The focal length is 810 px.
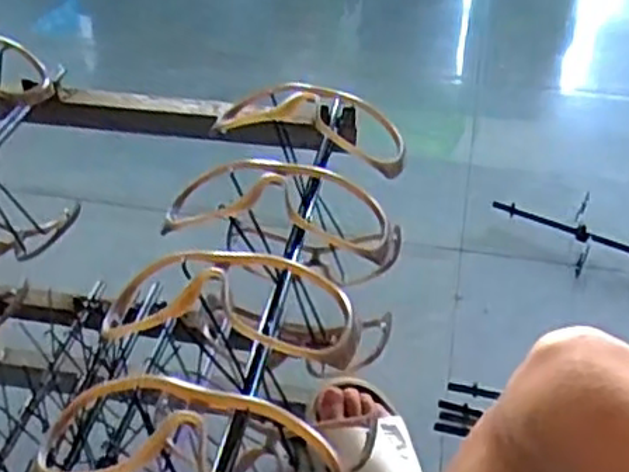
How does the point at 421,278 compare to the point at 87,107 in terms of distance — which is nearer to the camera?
the point at 87,107

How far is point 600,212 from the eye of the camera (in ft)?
4.045

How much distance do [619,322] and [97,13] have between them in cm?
151.2

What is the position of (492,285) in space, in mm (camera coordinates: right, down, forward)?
(247, 69, 1141)

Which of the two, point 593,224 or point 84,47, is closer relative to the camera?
point 593,224

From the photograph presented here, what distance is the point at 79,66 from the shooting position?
7.010 ft

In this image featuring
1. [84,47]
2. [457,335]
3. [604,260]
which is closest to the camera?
[457,335]

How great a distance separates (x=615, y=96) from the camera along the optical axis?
1575 mm

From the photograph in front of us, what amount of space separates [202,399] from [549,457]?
0.227 meters

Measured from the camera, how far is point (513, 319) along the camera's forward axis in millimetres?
1106

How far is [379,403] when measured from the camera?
0.854 m

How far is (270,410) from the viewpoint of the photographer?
34.7 cm

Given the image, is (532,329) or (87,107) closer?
(87,107)

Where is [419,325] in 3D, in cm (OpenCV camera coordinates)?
(13.7, 11.7, 107.1)

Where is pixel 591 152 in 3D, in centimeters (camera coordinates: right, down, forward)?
(46.6, -14.1, 137.3)

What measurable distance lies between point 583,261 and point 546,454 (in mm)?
760

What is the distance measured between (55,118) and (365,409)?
0.421 metres

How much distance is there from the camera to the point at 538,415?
1.565 feet

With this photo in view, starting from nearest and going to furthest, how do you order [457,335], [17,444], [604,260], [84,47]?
[17,444] → [457,335] → [604,260] → [84,47]

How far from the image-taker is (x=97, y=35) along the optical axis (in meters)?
2.088

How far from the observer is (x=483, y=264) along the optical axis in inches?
46.48

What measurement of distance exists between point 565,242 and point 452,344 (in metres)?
0.276

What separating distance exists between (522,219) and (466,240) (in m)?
0.098
